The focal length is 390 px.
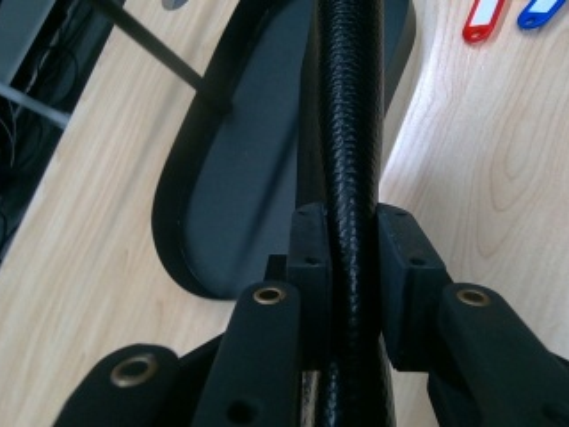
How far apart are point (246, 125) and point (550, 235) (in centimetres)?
23.8

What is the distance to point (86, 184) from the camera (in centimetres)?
41.2

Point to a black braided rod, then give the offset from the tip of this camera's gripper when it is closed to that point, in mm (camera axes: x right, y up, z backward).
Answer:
(351, 107), offset (2, 38, 3)

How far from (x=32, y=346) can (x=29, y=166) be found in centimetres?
140.3

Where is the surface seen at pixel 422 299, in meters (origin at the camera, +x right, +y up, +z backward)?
(0.028, -0.017, -0.076)

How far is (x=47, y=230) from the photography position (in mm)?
421

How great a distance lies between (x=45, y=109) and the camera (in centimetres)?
141.1

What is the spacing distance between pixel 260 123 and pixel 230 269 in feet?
0.402

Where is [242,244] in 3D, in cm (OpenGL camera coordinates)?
(-3.2, -2.4, -30.4)

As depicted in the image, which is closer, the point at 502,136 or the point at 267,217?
the point at 502,136

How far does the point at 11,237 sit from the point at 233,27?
151.8 centimetres

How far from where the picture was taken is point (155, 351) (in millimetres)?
64

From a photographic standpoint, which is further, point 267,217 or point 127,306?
point 127,306

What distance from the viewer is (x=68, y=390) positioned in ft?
1.150

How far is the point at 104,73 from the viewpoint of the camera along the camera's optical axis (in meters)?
0.448

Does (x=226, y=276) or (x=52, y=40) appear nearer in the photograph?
(x=226, y=276)

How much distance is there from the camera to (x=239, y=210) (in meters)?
0.314

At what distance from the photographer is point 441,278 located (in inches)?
2.96
